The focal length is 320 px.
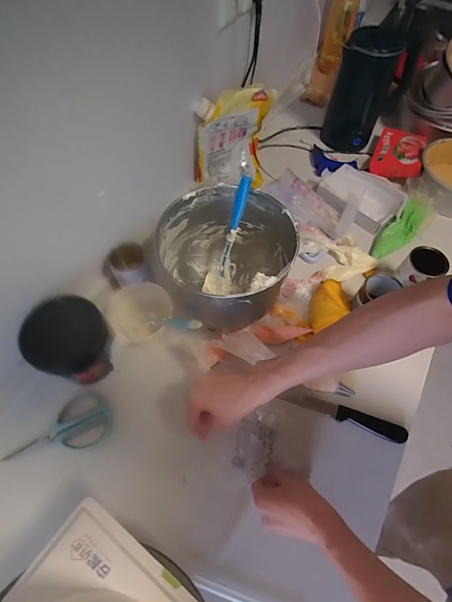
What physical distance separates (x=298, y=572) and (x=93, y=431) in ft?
1.283

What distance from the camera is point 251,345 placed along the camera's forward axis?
0.572 metres

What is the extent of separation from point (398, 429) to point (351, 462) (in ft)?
0.357

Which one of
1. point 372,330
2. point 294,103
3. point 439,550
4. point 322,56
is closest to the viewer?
point 372,330

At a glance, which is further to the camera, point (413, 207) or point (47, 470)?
point (413, 207)

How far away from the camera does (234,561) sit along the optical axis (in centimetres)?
48.7

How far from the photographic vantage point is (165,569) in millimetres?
376

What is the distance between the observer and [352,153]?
956mm

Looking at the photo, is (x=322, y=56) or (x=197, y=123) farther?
(x=322, y=56)

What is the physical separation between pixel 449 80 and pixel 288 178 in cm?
52.6

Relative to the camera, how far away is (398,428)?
22.16 inches

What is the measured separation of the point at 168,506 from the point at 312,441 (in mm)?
268

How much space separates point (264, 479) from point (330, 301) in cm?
33.7

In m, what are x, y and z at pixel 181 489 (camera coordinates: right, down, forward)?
(-0.073, 0.313, 0.534)

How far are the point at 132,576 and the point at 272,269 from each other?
52.1 centimetres

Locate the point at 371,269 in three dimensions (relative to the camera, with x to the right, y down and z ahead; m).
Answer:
(0.329, -0.072, 0.728)

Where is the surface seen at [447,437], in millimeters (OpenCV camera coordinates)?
(858, 527, 1249)

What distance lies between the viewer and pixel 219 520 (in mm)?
515

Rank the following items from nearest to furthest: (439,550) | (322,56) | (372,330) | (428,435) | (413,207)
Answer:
(372,330)
(439,550)
(413,207)
(322,56)
(428,435)

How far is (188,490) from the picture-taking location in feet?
1.752

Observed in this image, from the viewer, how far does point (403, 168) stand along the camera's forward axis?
2.755 ft

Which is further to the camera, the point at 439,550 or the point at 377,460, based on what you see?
the point at 377,460

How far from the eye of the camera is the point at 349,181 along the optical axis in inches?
33.78
